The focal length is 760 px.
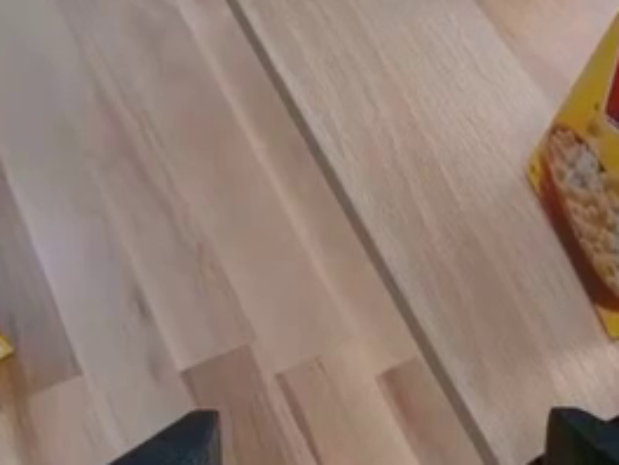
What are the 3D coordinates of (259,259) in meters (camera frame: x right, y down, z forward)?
(-0.027, 0.016, 0.422)

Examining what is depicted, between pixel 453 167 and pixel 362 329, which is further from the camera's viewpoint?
pixel 362 329

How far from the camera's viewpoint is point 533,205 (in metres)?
0.274

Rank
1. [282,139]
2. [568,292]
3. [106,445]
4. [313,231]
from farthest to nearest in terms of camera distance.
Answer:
[282,139], [313,231], [106,445], [568,292]

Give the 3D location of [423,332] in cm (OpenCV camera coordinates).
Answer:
(3.8, 3.3, 24.9)

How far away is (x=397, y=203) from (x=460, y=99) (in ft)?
0.176

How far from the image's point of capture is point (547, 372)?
24.3 centimetres

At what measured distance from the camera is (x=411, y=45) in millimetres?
306

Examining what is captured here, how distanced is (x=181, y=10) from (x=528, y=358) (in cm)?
35.3

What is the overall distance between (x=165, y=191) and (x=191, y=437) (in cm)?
35.6

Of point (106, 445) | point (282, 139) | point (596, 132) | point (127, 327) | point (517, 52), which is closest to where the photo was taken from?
point (596, 132)

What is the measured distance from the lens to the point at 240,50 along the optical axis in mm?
493

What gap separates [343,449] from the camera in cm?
37.3

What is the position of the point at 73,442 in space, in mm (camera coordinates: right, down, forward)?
(-116, 104, 367)

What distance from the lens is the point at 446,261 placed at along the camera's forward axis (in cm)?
26.1

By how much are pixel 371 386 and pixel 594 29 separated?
0.197 m

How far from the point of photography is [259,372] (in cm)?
39.0

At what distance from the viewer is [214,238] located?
0.426 meters

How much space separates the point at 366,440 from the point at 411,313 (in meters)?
0.146

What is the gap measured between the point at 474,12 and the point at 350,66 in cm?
6.0

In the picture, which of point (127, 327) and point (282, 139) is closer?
point (127, 327)

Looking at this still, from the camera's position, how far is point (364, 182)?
274mm

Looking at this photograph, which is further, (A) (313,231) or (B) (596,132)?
(A) (313,231)
